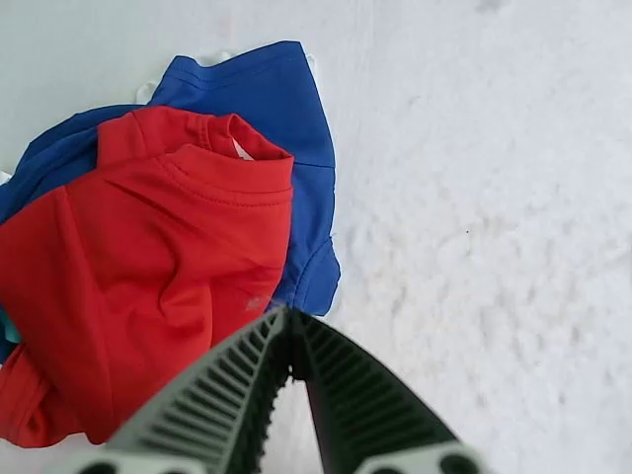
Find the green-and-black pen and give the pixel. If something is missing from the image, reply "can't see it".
can't see it

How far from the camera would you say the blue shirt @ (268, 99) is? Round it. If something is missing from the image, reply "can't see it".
31 centimeters

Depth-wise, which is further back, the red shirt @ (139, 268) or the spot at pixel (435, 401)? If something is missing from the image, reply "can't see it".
the spot at pixel (435, 401)

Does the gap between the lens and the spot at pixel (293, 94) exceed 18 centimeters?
yes

